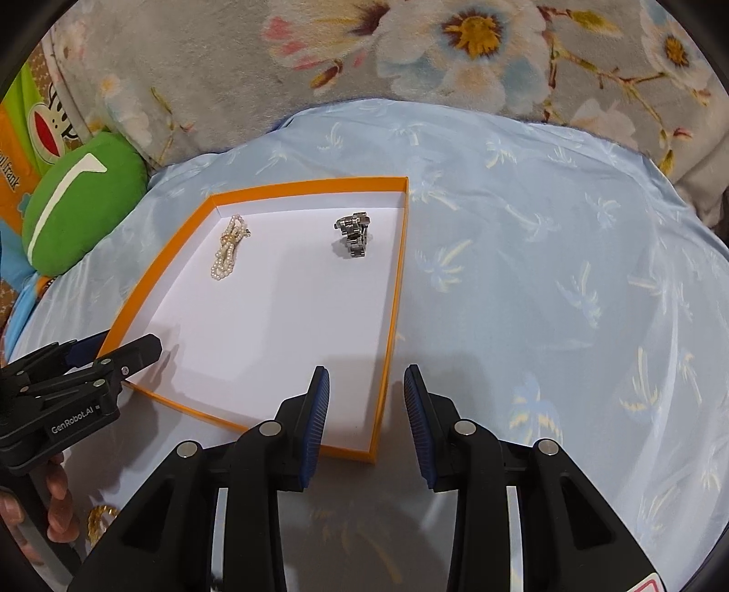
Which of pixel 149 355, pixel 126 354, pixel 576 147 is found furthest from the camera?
pixel 576 147

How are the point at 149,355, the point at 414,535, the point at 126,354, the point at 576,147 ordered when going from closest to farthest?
the point at 414,535
the point at 126,354
the point at 149,355
the point at 576,147

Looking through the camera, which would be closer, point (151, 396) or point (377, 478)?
point (377, 478)

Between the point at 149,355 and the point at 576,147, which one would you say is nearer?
the point at 149,355

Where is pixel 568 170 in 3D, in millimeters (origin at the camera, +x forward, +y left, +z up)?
(212, -210, 141)

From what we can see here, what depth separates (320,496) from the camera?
4.25 inches

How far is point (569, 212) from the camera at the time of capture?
7.57 inches

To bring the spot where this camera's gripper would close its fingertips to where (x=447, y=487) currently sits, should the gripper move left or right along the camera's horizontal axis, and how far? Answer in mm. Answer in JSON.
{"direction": "right", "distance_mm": 22}

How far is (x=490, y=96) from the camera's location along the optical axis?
0.260 meters

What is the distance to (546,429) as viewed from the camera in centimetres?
11.2

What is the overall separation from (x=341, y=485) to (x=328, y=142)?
1.053ft

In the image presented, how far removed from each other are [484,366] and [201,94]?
501 millimetres

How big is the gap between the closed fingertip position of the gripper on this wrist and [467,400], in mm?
51

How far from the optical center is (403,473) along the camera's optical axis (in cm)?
11.2

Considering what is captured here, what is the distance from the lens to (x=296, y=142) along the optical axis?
0.997ft

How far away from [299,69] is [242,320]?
1.100 feet

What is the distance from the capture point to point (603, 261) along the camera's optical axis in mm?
162

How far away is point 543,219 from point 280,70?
36.9 centimetres

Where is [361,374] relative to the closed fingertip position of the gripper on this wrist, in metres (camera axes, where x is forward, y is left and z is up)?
(0.017, 0.003, 0.000)

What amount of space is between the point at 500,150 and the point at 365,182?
150mm

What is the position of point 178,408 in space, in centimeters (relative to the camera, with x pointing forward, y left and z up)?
(13.6, 11.4, -6.2)

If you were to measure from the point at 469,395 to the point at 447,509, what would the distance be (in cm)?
5.8

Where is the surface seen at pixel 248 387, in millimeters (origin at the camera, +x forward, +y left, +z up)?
(147, 68, -46)

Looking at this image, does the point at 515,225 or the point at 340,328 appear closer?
the point at 340,328

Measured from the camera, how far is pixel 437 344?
0.152 meters

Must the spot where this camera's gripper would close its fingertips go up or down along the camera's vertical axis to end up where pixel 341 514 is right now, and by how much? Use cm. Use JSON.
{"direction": "down", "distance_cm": 5.8}

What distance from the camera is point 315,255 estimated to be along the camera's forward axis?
210 mm
